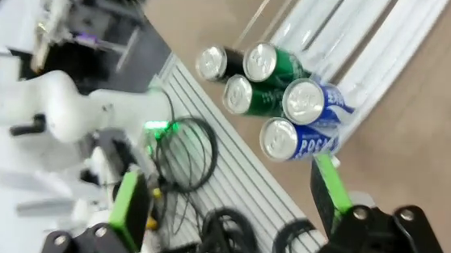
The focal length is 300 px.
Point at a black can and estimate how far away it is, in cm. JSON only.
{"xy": [219, 63], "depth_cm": 41.0}
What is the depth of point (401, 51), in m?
0.39
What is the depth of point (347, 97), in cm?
42.3
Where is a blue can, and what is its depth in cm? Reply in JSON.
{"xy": [312, 103], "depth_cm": 32.1}
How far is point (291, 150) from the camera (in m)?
0.33
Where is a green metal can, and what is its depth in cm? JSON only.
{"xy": [246, 98], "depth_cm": 37.8}
